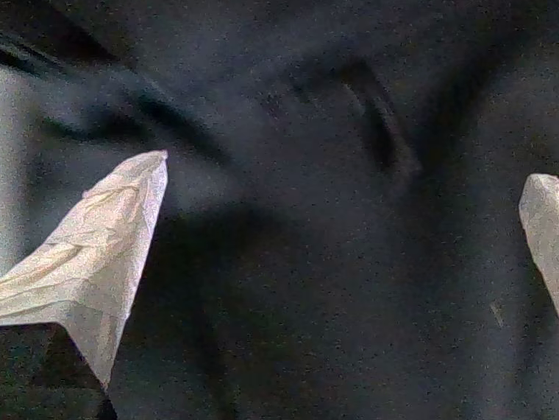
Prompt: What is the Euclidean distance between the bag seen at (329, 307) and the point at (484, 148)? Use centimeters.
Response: 10.8

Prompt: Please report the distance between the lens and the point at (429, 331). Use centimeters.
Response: 23.7

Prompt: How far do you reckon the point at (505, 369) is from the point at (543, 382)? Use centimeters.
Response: 2.0

